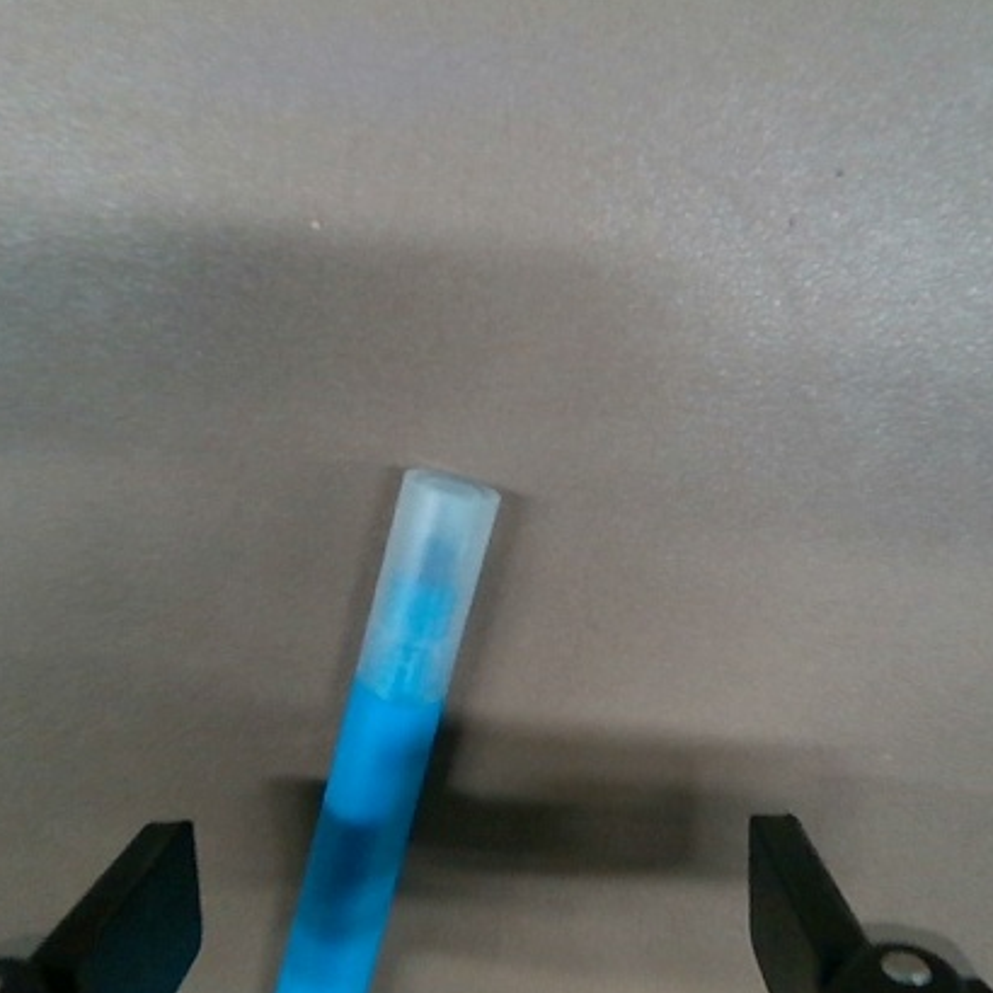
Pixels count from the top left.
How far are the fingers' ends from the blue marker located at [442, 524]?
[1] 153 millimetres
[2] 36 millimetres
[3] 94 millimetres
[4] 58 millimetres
[4]
